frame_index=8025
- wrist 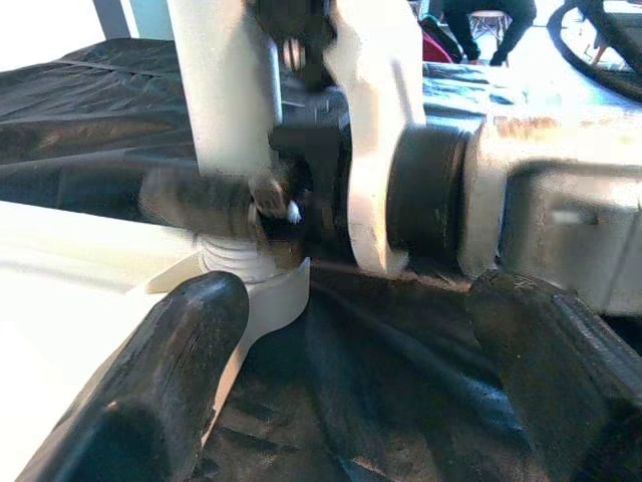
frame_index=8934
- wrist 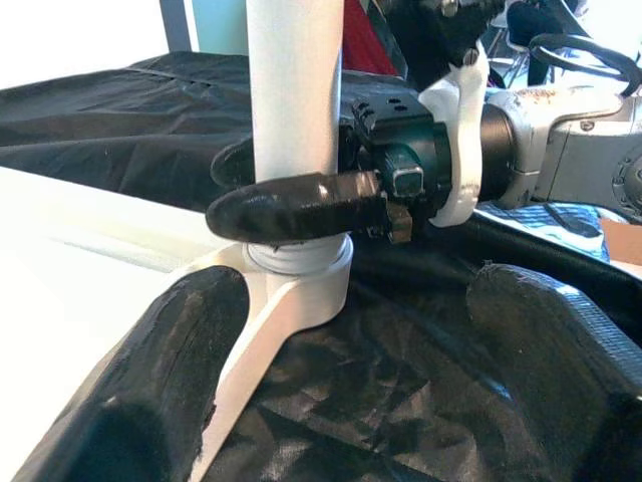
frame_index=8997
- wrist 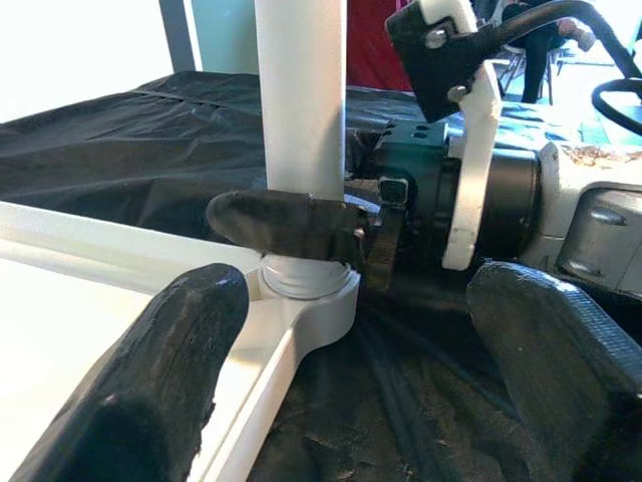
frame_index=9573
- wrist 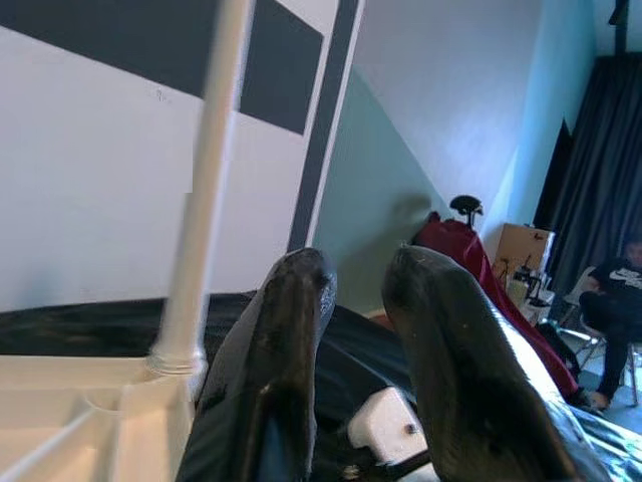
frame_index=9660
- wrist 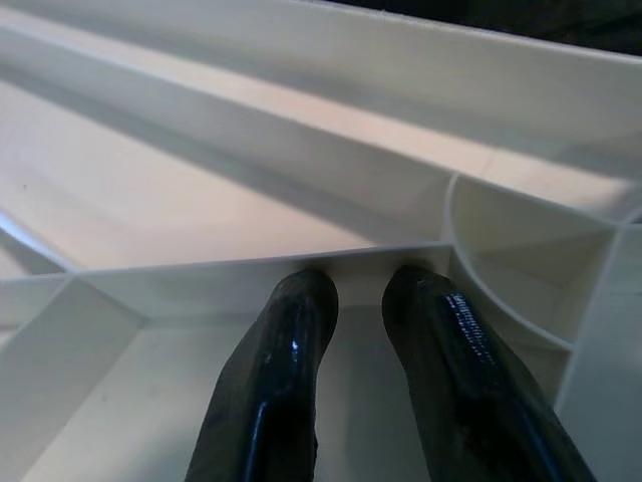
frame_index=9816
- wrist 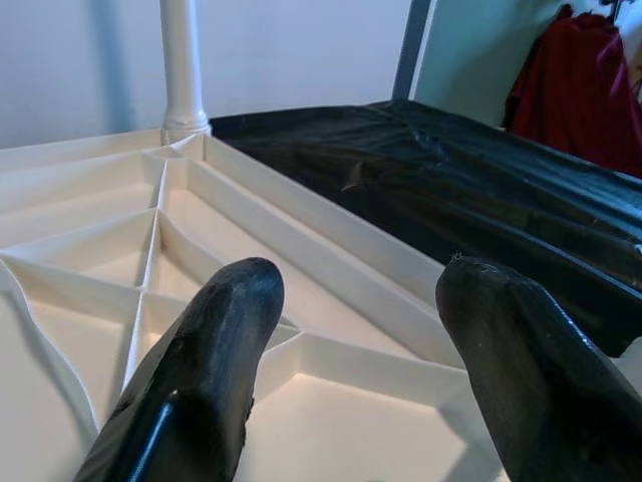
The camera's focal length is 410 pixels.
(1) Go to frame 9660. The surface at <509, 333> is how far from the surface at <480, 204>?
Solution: Roughly 31 mm in a straight line.
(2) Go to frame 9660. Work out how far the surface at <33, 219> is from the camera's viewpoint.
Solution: It's 155 mm away.
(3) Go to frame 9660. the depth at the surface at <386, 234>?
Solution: About 121 mm from the camera.
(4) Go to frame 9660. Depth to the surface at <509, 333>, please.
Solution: Somewhere near 84 mm.
